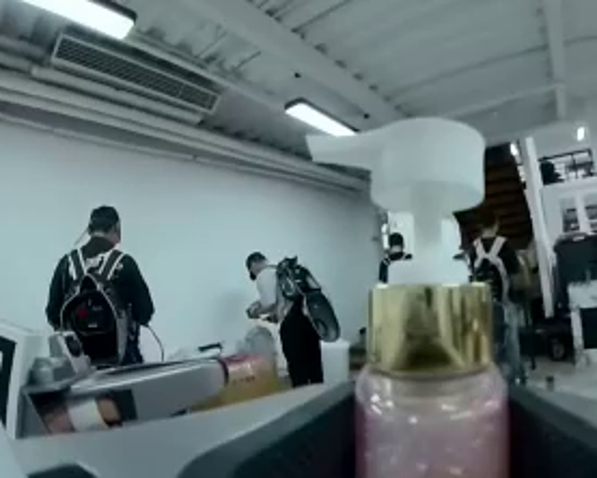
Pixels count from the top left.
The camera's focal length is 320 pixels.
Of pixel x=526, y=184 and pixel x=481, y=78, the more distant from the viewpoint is pixel x=526, y=184.
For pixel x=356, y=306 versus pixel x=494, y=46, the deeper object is pixel x=356, y=306.
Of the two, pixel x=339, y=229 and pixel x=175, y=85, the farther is pixel x=339, y=229.
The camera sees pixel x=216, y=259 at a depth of 11.6 feet.
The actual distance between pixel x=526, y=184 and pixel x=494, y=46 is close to 7.7 feet.
